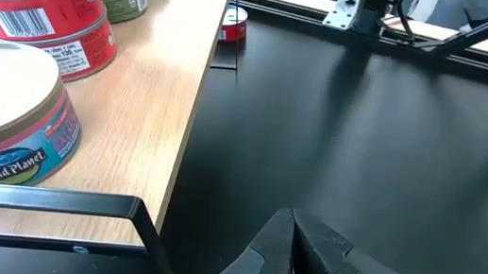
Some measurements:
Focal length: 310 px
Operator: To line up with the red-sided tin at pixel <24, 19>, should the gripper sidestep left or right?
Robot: left
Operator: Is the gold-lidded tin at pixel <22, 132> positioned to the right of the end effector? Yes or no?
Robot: no
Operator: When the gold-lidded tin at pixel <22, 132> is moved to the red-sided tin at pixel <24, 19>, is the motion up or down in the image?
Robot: up
